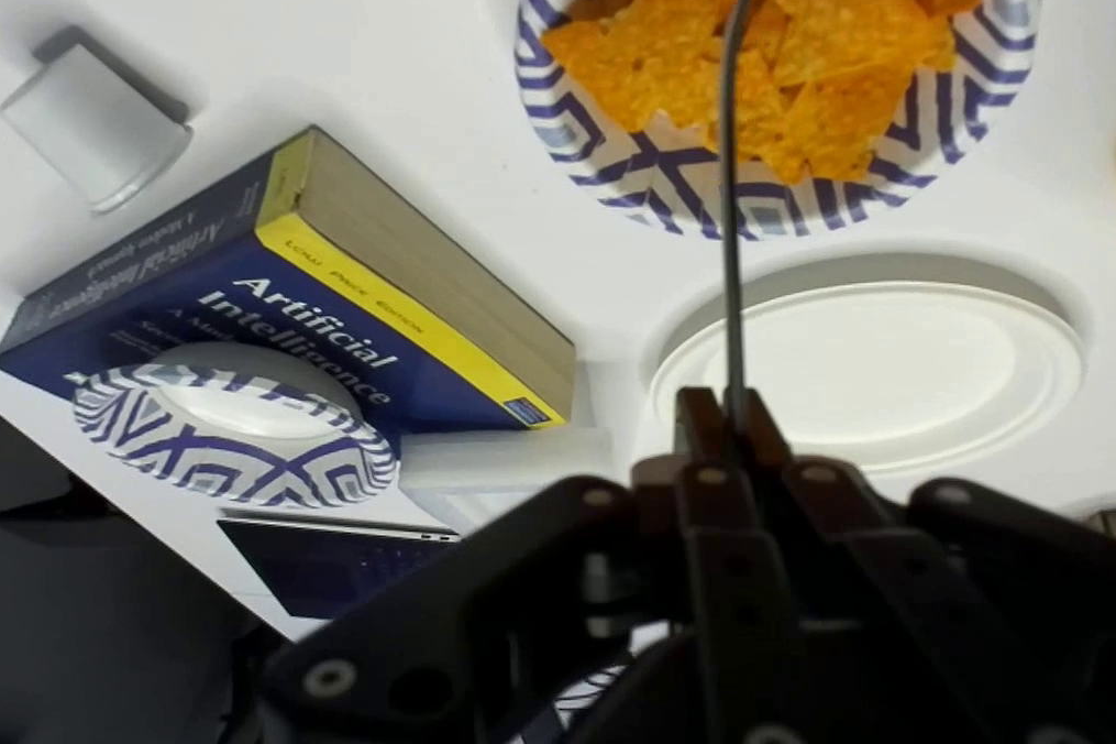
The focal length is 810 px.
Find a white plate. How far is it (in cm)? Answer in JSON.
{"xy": [232, 420], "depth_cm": 43.9}
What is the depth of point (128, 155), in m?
0.290
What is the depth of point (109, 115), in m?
0.286
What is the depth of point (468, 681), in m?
0.087
